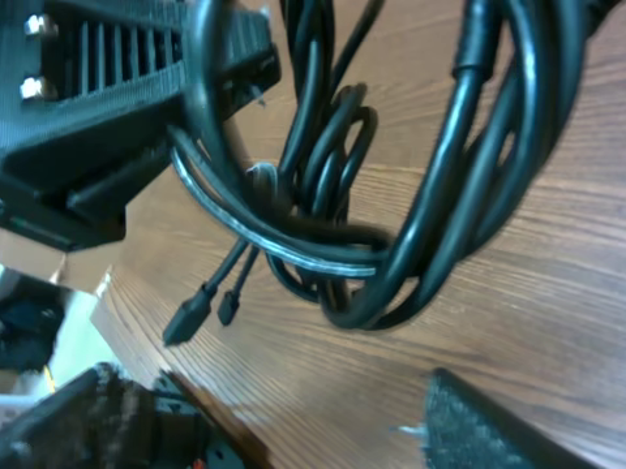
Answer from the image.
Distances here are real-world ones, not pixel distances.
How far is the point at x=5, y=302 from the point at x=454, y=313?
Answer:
About 3698 millimetres apart.
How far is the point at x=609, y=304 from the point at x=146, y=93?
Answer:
About 341 millimetres apart.
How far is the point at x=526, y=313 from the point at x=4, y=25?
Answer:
About 370 millimetres apart.
